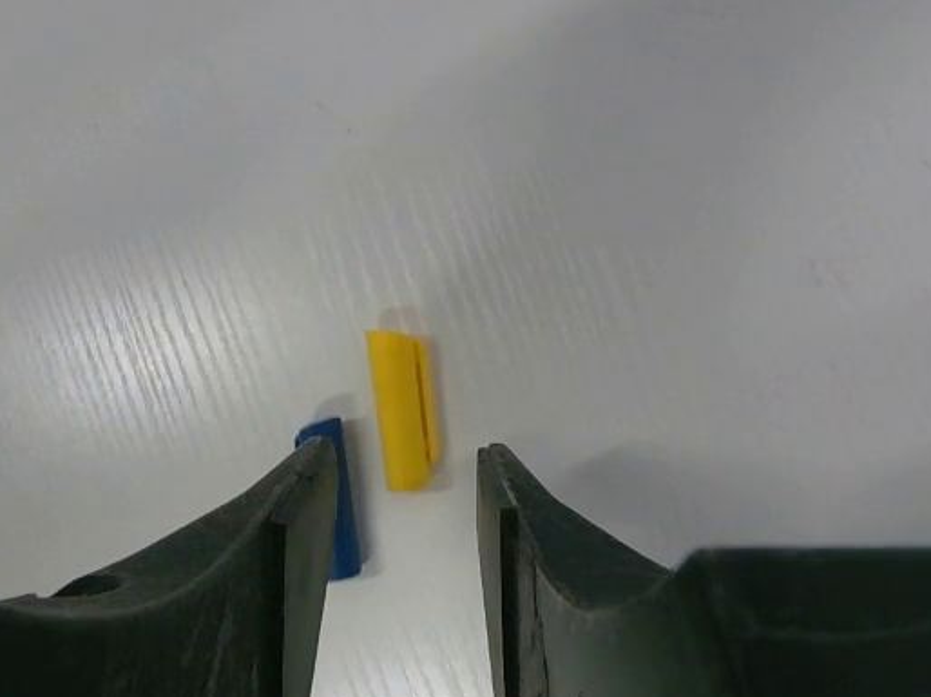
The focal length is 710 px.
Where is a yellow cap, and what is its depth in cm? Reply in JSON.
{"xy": [403, 406], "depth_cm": 18.1}
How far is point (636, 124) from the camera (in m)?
0.177
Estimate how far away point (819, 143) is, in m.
0.169
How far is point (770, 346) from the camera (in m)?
0.171
